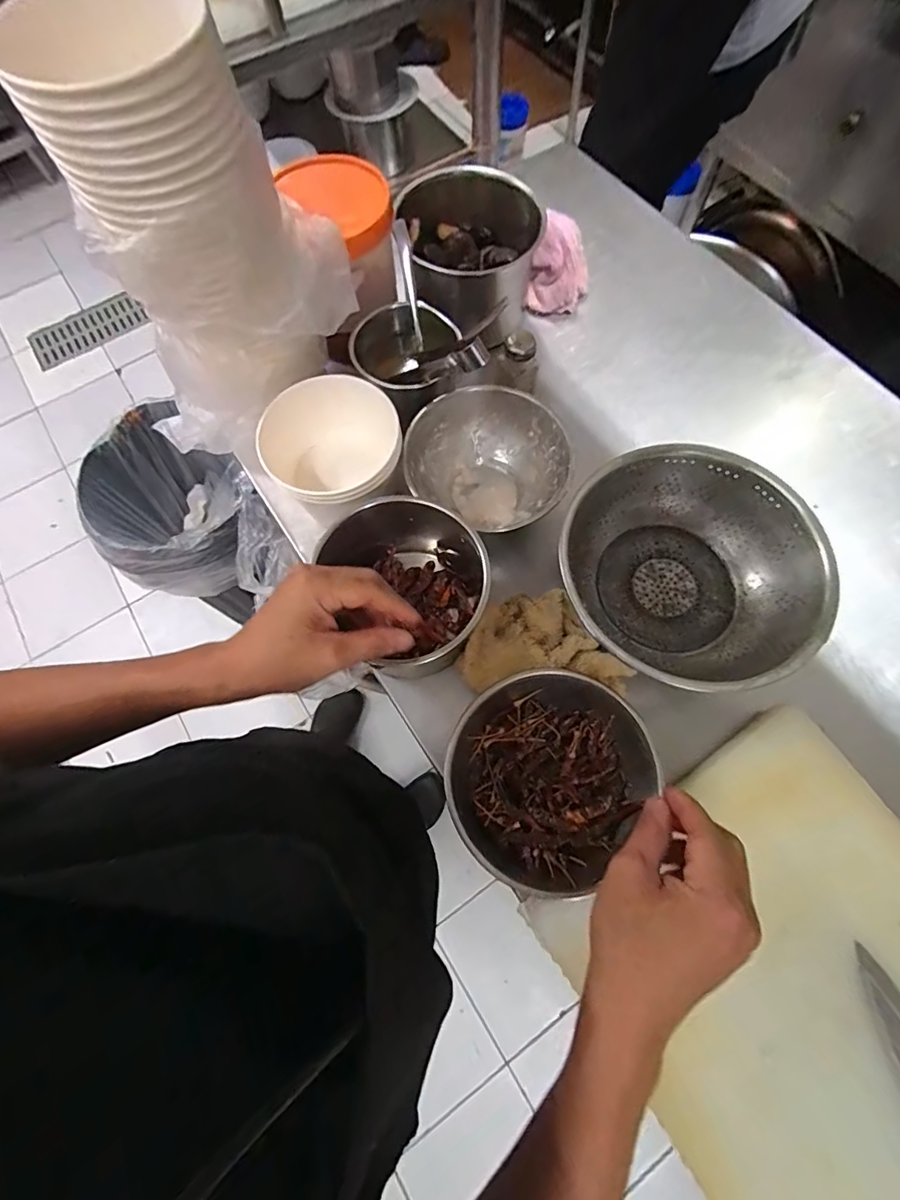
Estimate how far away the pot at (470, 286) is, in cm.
59.9
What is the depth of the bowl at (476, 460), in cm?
53.0
